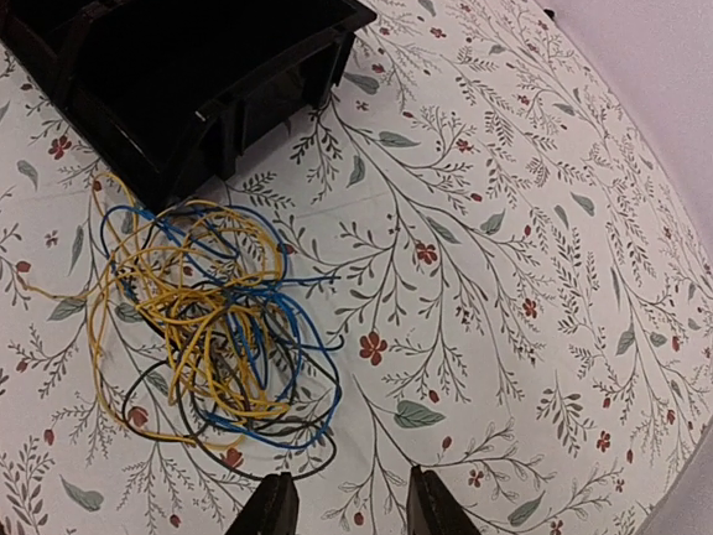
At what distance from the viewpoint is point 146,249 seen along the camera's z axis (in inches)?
8.72

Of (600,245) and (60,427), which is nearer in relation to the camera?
(60,427)

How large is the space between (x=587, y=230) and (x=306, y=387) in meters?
0.276

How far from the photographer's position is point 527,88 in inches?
15.04

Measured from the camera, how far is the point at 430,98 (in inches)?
13.13

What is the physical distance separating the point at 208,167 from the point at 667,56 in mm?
534

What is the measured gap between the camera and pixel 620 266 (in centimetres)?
33.8

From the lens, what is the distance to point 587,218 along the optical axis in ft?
1.126

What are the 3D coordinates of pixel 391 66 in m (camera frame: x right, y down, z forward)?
(0.031, -0.173, 0.335)

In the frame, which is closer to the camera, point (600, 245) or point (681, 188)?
point (600, 245)

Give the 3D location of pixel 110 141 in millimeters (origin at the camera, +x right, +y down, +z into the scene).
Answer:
(-139, -72, 204)

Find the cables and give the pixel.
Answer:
[206, 326]

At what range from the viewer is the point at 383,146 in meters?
0.301

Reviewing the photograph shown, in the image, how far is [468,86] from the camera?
354 mm

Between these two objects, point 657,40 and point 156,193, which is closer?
point 156,193

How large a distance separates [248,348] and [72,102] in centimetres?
18.7

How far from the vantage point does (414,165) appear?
303mm

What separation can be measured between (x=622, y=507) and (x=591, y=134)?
0.364 metres
